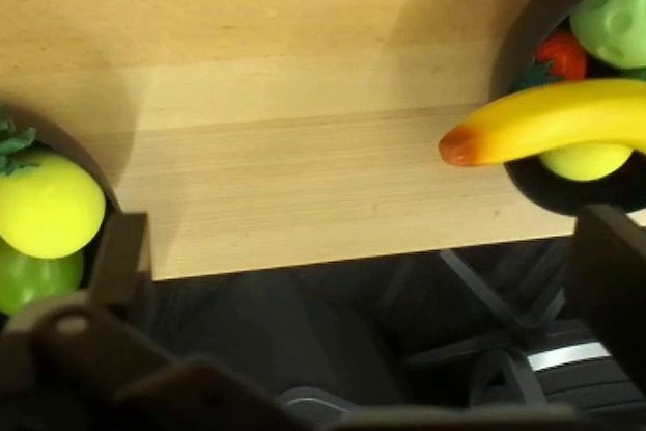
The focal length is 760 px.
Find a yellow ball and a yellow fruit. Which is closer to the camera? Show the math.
Yellow ball: pixel (585, 164), depth ≈ 45.5 cm
Yellow fruit: pixel (48, 204), depth ≈ 39.8 cm
Depths: 39.8 < 45.5
Answer: yellow fruit
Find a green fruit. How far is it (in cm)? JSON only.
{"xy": [27, 274], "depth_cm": 43.9}
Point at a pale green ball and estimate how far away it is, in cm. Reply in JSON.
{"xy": [638, 10], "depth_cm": 40.3}
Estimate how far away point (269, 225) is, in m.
0.493
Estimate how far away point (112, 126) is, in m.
0.444
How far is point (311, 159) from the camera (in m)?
0.469
